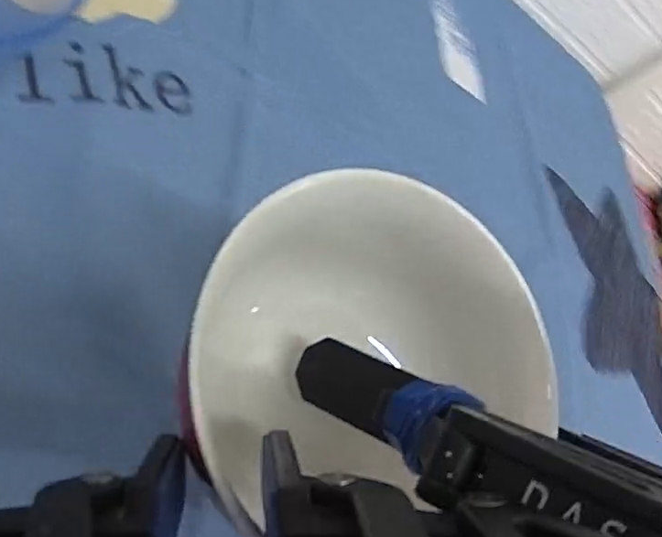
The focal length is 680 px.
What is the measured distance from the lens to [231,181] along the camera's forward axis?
29.5 centimetres

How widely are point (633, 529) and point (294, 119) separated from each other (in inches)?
10.86

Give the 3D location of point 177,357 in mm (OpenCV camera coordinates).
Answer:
(-56, 32, 244)

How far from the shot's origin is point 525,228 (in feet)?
1.499

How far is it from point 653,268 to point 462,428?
0.565m

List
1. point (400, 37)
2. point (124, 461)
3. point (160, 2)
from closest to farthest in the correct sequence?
point (124, 461), point (160, 2), point (400, 37)

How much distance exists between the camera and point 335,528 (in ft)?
0.325

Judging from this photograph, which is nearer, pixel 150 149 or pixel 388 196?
pixel 388 196

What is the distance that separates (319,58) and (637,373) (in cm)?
34.7

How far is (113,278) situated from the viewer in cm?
23.9

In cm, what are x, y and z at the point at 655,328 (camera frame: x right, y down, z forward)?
(29.1, 5.2, 56.2)

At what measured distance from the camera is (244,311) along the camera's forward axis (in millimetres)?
183

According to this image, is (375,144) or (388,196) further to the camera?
(375,144)

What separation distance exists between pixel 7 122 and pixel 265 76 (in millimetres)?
144

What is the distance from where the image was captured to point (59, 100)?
25.1cm

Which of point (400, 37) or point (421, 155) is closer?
point (421, 155)

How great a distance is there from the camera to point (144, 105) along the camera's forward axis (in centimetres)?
27.9

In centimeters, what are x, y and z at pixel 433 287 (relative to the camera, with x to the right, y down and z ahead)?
(3.0, 0.5, 19.8)

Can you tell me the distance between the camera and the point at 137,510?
9.8cm

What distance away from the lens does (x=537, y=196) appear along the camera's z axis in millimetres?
491

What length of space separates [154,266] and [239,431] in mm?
101

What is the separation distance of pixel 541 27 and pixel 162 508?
68.2cm

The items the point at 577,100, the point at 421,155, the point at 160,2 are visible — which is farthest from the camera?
the point at 577,100
